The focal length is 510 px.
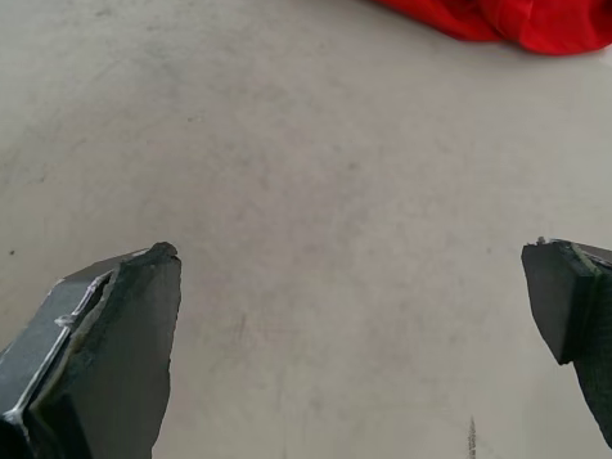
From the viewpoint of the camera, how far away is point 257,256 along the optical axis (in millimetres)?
205

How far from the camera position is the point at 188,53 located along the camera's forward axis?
0.260 meters

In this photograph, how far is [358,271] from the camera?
0.671 ft

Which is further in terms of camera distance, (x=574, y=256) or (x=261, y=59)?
(x=261, y=59)

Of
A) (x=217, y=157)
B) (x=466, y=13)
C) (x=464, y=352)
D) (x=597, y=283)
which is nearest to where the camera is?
(x=597, y=283)

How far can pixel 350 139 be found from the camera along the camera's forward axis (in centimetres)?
23.9

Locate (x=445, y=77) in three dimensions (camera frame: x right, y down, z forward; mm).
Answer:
(75, -81, 264)

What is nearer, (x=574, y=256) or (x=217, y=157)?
(x=574, y=256)

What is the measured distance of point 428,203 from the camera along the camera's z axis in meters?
0.224

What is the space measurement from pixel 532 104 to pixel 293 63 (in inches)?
5.05

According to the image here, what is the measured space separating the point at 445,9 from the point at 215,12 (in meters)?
0.134

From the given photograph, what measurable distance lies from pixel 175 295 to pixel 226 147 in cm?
14.1

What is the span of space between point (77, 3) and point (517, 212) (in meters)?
0.257

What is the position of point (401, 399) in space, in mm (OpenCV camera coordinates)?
(34, 59, 179)

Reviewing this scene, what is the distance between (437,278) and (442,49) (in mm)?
142

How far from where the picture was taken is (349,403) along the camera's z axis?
178mm

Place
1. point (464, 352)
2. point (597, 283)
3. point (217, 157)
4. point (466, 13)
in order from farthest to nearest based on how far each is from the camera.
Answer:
point (466, 13) → point (217, 157) → point (464, 352) → point (597, 283)

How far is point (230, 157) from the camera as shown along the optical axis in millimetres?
229

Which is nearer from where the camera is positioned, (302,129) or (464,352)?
(464,352)

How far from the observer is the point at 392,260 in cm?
20.8

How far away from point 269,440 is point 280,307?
47 millimetres

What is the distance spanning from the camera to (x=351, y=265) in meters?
0.206

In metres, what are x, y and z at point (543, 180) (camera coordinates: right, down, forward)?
(0.112, -0.023, 0.235)
